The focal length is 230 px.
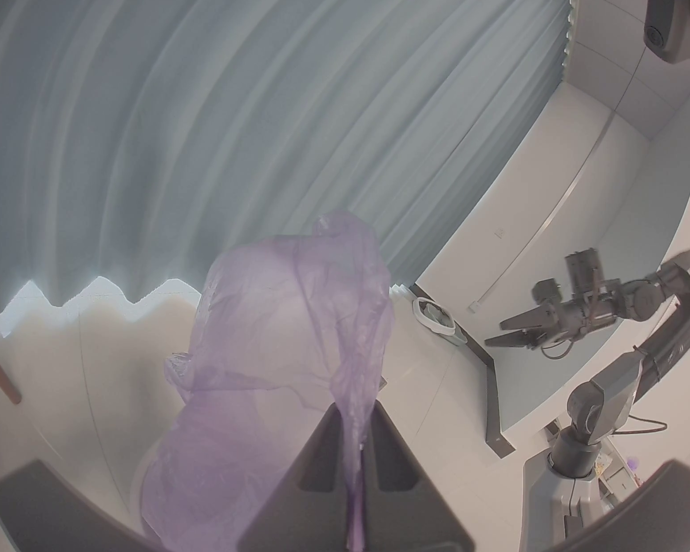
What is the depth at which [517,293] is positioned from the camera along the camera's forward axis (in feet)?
5.35

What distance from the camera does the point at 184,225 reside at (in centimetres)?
53.8

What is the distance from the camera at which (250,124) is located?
18.57 inches

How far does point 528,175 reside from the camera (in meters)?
1.52

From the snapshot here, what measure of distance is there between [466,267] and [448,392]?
1.19m

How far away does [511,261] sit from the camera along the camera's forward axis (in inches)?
65.27

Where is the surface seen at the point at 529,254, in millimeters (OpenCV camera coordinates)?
(1512, -191, 1574)

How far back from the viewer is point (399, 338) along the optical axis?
4.134ft

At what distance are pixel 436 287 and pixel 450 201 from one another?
2.872ft

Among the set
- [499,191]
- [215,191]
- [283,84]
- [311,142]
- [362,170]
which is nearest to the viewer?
[283,84]

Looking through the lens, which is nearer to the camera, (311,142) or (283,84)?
(283,84)

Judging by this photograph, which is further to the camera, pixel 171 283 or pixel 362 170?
pixel 362 170

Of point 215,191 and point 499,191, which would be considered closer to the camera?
point 215,191

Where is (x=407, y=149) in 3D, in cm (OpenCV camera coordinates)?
(24.8, -50.9, 84.2)

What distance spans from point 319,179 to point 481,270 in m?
1.70

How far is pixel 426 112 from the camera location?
720 millimetres

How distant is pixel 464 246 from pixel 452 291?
1.357 ft

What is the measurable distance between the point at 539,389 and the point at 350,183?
1.28 m

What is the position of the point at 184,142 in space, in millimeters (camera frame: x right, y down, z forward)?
(-304, -255, 349)

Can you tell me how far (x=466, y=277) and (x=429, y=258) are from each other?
37.8 cm

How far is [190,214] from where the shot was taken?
53.6 cm

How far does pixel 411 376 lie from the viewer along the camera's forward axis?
1.01 meters

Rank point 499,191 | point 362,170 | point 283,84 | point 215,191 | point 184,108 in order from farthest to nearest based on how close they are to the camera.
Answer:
point 499,191, point 362,170, point 215,191, point 283,84, point 184,108
